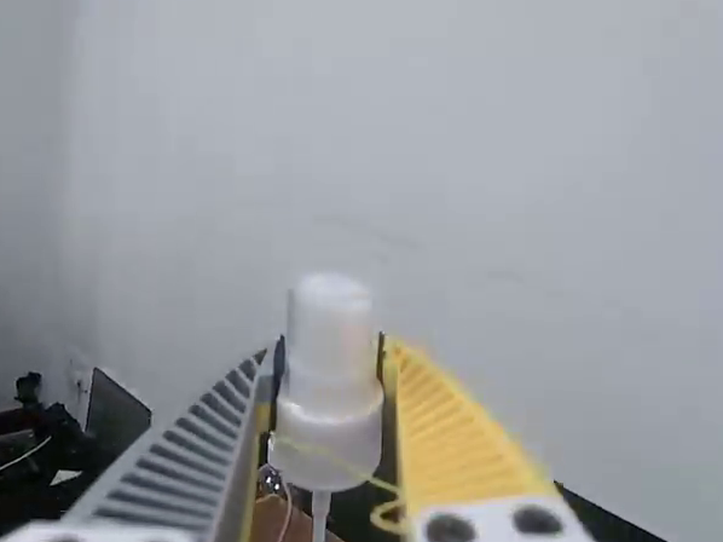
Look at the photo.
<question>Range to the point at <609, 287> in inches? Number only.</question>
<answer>15.9</answer>
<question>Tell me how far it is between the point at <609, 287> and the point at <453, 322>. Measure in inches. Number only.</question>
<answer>5.2</answer>
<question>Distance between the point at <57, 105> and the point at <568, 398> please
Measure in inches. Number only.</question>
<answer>33.1</answer>
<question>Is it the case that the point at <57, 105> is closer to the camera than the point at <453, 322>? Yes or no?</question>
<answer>No</answer>
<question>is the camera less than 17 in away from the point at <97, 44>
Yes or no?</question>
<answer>No</answer>
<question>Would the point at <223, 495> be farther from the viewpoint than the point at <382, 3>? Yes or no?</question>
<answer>No</answer>
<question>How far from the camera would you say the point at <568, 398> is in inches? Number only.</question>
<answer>17.0</answer>
